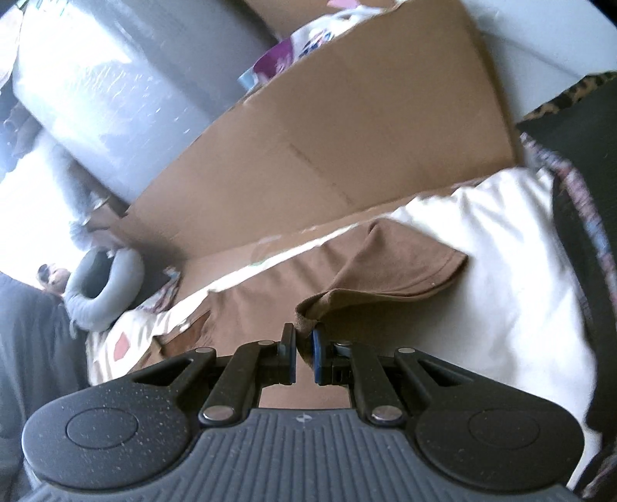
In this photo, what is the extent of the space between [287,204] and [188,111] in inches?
8.96

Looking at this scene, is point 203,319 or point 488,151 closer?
point 488,151

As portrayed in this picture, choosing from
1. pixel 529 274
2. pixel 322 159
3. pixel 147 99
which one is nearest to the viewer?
pixel 529 274

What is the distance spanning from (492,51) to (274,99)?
8.54 inches

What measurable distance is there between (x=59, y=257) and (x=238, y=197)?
75.3 cm

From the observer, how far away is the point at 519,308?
0.553ft

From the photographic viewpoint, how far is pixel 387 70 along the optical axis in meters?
0.193

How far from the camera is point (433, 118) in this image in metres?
0.224

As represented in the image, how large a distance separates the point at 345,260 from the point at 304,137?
142 mm

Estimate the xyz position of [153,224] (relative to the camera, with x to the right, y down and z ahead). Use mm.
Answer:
(-362, -81, 628)

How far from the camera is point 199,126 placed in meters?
0.414

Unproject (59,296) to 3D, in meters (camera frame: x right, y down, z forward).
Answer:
(-0.756, 0.123, 0.644)

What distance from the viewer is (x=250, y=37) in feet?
1.406

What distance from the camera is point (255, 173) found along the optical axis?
0.378 m

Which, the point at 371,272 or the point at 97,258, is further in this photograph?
the point at 97,258

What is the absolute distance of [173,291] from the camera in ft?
2.198

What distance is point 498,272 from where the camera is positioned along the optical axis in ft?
0.632

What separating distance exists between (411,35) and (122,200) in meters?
0.731

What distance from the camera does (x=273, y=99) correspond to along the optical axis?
24.5 cm

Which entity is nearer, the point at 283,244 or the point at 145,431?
the point at 145,431

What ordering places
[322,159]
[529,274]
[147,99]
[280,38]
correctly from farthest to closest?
[280,38] → [147,99] → [322,159] → [529,274]

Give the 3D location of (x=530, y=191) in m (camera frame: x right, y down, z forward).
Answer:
(0.210, -0.060, 0.197)

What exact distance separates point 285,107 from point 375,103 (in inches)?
3.42
